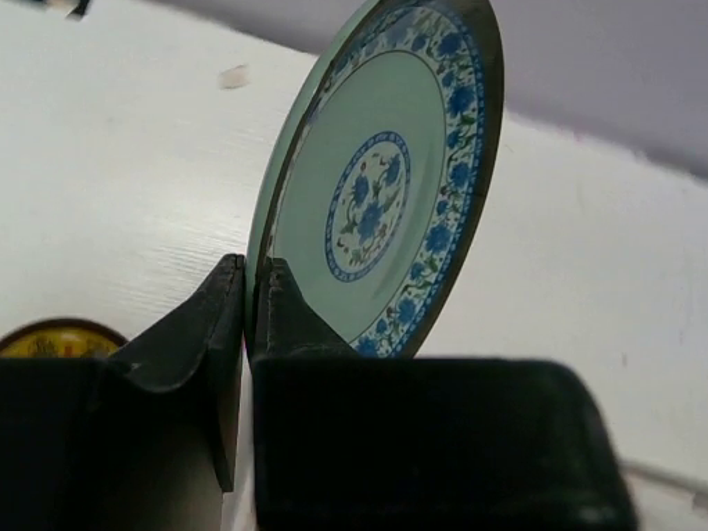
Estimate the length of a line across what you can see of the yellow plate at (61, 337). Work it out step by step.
Actual span ≈ 9.2 cm
Edges: (2, 338), (125, 338)
Span in the image = 125 − 2 = 123 px
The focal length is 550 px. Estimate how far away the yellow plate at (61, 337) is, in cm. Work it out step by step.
Distance = focal length × actual span / span in the image = 550 × 9.2 / 123 = 41.1 cm
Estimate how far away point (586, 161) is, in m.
0.578
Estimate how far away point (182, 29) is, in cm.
53.3
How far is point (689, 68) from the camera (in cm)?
46.8
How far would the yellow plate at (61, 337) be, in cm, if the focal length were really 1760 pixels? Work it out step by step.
Distance = focal length × actual span / span in the image = 1760 × 9.2 / 123 = 131.6 cm
